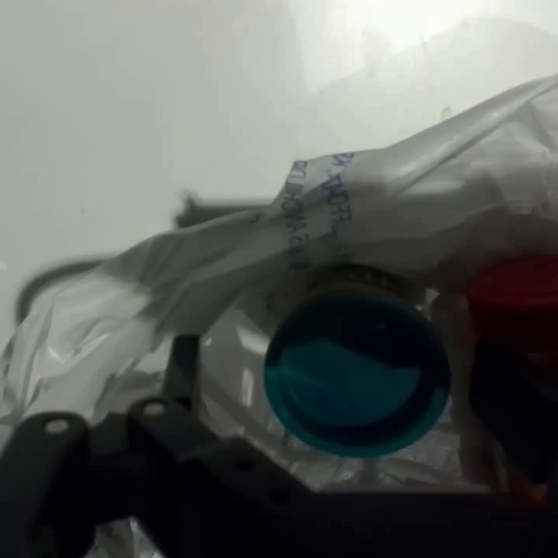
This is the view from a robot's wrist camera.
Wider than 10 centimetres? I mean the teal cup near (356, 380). No
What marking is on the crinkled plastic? blue printed lettering
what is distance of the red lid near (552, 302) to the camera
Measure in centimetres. 15.2
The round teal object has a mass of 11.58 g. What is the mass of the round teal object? The round teal object has a mass of 11.58 g.
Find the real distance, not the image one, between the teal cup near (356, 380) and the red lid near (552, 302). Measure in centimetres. 5.6
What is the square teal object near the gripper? The teal object near the gripper is round, not square.
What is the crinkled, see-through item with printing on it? a plastic bag
